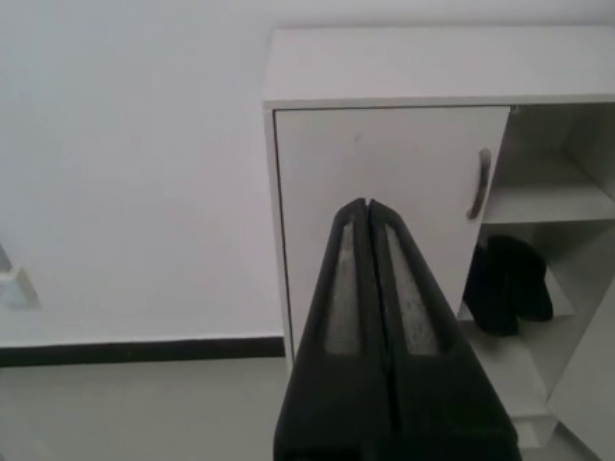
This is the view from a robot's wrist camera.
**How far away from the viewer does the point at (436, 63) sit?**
527 mm

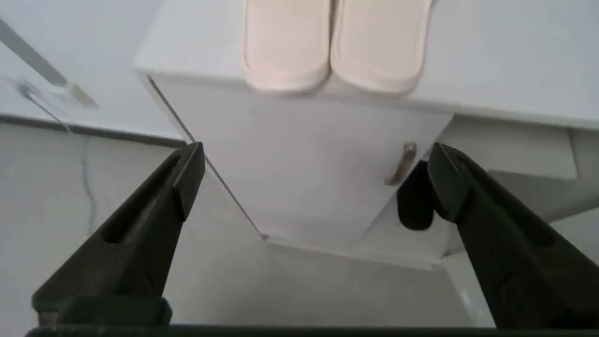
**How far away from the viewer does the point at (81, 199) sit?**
1060 mm

